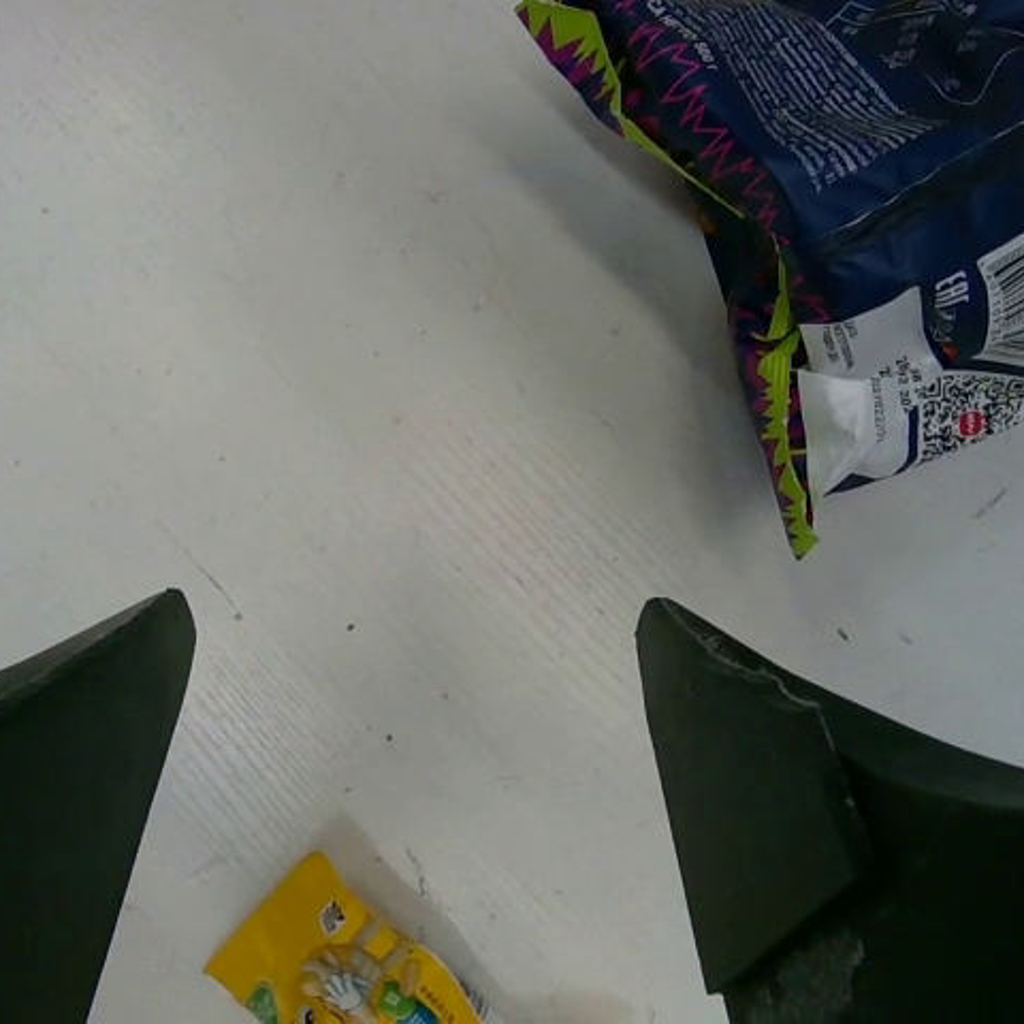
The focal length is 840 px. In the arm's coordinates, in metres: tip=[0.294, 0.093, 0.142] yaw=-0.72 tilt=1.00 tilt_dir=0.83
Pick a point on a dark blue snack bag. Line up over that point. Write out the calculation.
Dark blue snack bag: pixel (875, 129)
Spot straight below the gripper: (414, 618)
Error right in the image ≈ 0.111 m
Error up in the image ≈ 0.119 m
Image right, in the arm's axes = (cos(yaw), sin(yaw)) = (cos(-0.72), sin(-0.72)) = (0.752, -0.659)
Image up, in the arm's axes = (-sin(yaw), cos(yaw)) = (0.659, 0.752)
Move = error right * image right + error up * image up = 0.111 * (0.752, -0.659) + 0.119 * (0.659, 0.752) = (0.162, 0.016) m
Target = tip + move = (0.294, 0.093) + (0.162, 0.016) = (0.456, 0.109) m
Distance to move = sqrt(0.162^2 + 0.016^2) = 0.163 m
Already lined up (within 0.02 m)? 0.163 >= 0.02, so no
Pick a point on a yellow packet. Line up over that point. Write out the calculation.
Yellow packet: pixel (353, 971)
Spot straight below the gripper: (414, 618)
Error right in the image ≈ -0.017 m
Error up in the image ≈ -0.102 m
Image right, in the arm's axes = (cos(yaw), sin(yaw)) = (cos(-0.72), sin(-0.72)) = (0.752, -0.659)
Image up, in the arm's axes = (-sin(yaw), cos(yaw)) = (0.659, 0.752)
Move = error right * image right + error up * image up = -0.017 * (0.752, -0.659) + (-0.102) * (0.659, 0.752) = (-0.080, -0.066) m
Target = tip + move = (0.294, 0.093) + (-0.080, -0.066) = (0.214, 0.027) m
Distance to move = sqrt((-0.080)^2 + (-0.066)^2) = 0.104 m
Already lined up (within 0.02 m)? 0.104 >= 0.02, so no
